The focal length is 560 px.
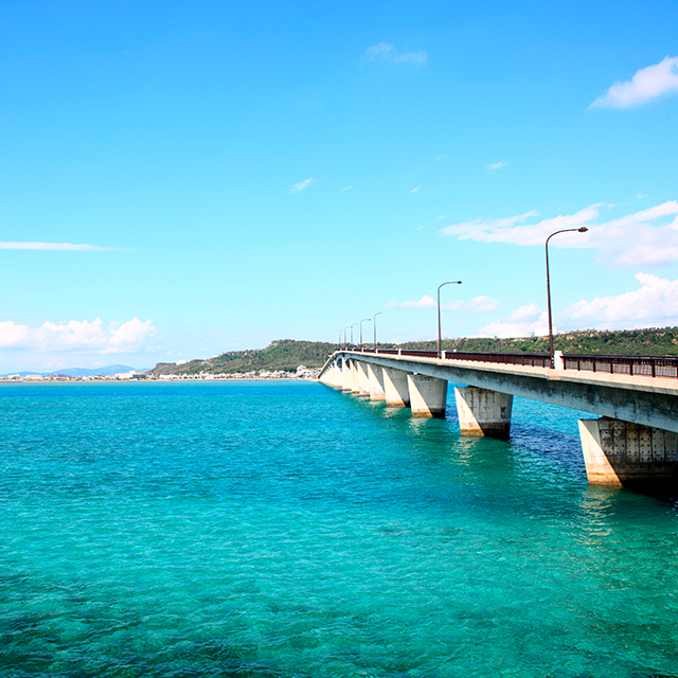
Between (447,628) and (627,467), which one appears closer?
(447,628)

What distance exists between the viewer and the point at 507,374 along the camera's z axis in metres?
41.9

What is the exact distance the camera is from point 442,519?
2559cm

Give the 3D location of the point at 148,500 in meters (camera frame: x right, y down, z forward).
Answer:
(-10.11, 8.59, 30.03)

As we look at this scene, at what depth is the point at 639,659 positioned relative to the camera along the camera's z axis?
1313 cm

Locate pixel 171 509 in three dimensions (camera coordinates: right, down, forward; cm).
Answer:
(-833, 844, 2803)

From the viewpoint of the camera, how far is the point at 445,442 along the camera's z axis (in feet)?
170

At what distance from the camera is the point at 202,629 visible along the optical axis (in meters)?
14.8

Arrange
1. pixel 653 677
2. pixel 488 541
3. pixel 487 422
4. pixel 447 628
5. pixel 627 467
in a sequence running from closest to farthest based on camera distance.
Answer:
pixel 653 677 < pixel 447 628 < pixel 488 541 < pixel 627 467 < pixel 487 422

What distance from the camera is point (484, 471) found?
37.3m

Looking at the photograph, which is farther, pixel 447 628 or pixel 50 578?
pixel 50 578

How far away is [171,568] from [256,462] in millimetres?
23458

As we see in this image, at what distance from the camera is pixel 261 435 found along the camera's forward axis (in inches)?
2388

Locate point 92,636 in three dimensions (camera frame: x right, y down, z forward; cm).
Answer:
(-632, 763, 1450)

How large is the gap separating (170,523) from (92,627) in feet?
33.8

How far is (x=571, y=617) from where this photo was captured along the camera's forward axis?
50.2 feet

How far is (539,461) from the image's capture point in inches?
1619

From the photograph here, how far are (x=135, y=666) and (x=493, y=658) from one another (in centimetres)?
830

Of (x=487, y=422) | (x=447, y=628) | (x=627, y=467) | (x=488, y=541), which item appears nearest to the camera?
(x=447, y=628)

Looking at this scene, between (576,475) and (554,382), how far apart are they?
245 inches

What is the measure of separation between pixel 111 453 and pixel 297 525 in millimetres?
29851

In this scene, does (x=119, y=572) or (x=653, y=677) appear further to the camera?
(x=119, y=572)

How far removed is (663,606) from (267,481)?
77.1 ft
